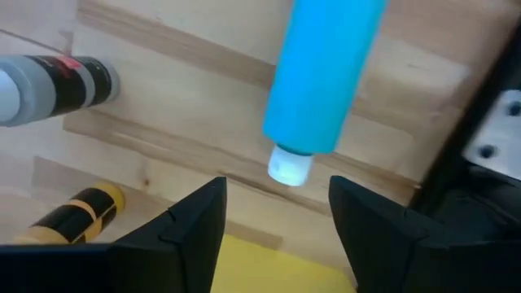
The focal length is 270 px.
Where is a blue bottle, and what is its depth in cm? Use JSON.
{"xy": [326, 73], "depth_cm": 14.1}
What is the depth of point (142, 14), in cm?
17.8
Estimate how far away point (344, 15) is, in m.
0.132
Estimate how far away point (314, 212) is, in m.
0.219
